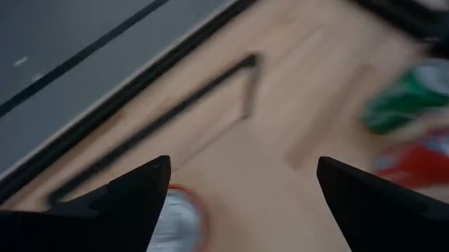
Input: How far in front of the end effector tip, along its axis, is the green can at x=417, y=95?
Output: 0.175m
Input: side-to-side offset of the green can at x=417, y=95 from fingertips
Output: Right 0.221m
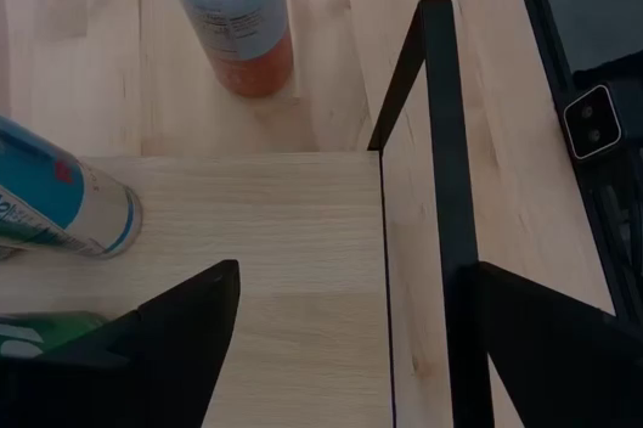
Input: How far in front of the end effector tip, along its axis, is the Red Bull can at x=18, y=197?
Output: 0.053m
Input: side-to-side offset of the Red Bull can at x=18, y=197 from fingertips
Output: Left 0.133m
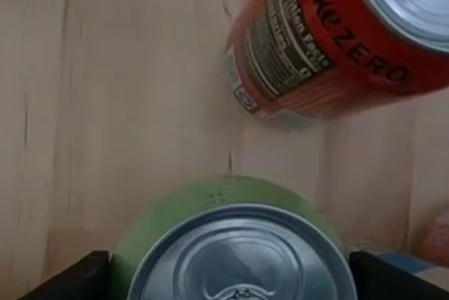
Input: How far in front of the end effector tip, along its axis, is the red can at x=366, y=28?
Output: 0.012m
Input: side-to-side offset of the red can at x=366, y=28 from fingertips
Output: Right 0.031m
